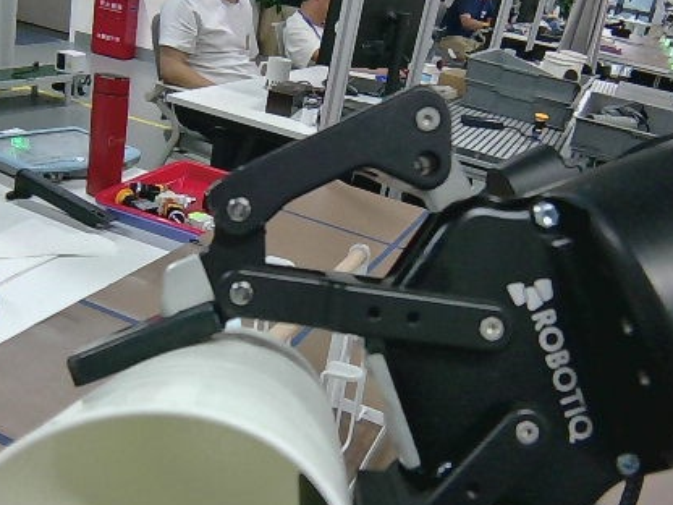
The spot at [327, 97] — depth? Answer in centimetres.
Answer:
About 136.8 cm
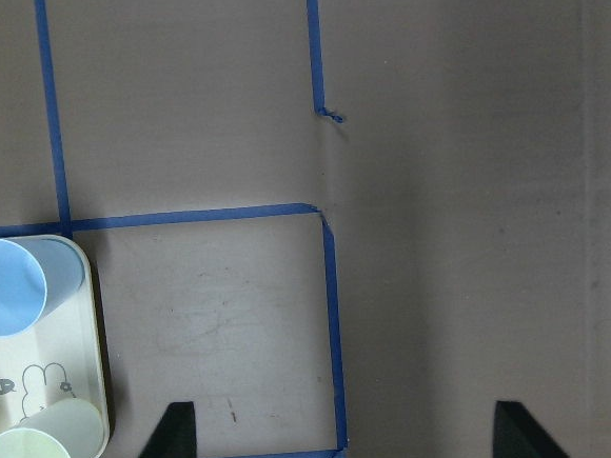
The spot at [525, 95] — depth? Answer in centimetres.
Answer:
About 43.8 cm
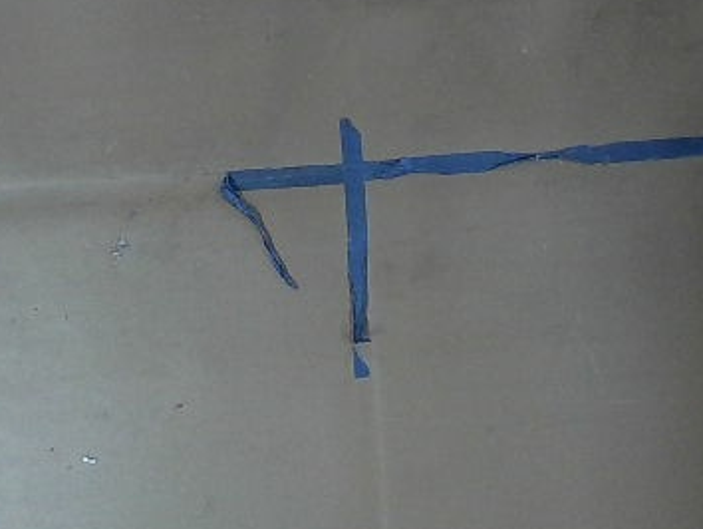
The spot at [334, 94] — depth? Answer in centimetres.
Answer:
About 45.6 cm
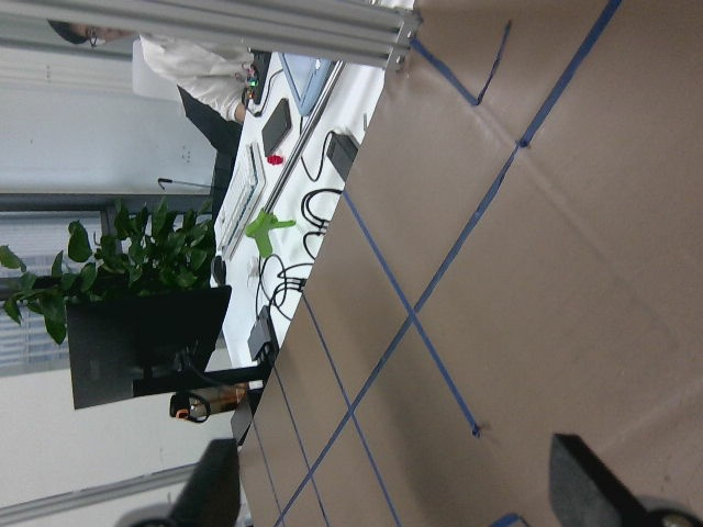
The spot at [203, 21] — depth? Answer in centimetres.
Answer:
About 48.0 cm
